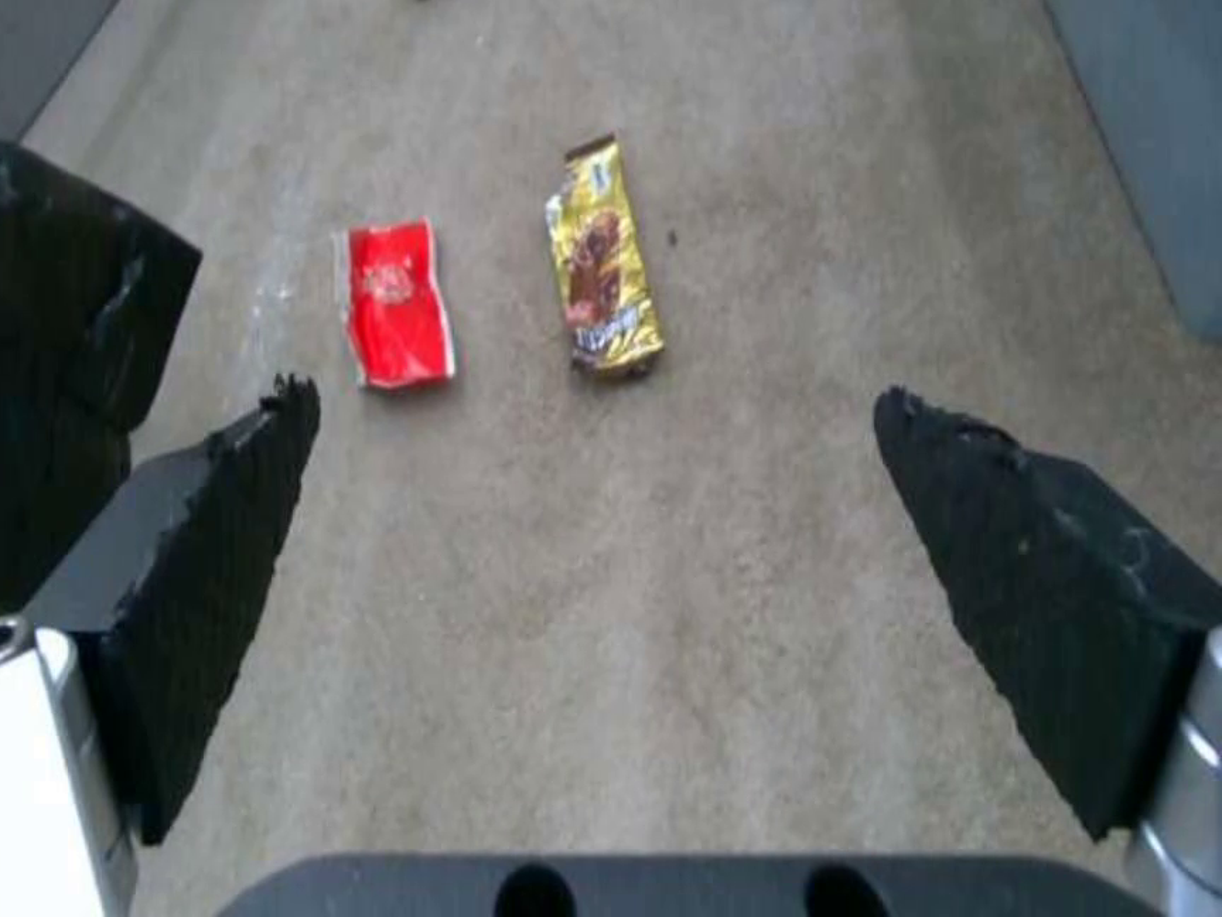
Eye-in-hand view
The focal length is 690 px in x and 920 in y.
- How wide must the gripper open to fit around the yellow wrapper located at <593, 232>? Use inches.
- 2.9 inches
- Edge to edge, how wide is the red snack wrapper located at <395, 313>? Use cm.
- 8.7 centimeters
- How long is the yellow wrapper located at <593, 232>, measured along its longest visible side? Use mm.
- 203 millimeters
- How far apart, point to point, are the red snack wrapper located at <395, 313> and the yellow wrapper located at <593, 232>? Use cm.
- 18.0 centimeters
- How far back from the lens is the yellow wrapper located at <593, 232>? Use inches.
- 24.0 inches
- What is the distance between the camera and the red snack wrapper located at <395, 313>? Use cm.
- 58.0 centimeters
